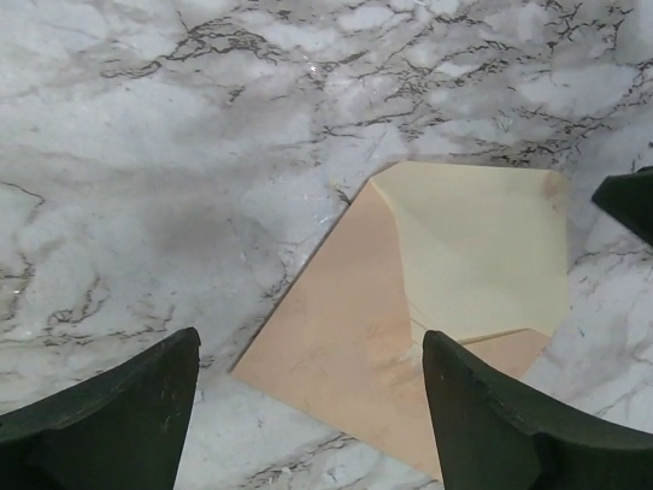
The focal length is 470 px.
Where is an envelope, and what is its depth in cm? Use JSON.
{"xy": [452, 251], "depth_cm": 24.6}
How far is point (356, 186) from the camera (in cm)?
21.7
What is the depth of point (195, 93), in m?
0.183
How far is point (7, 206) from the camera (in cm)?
17.3
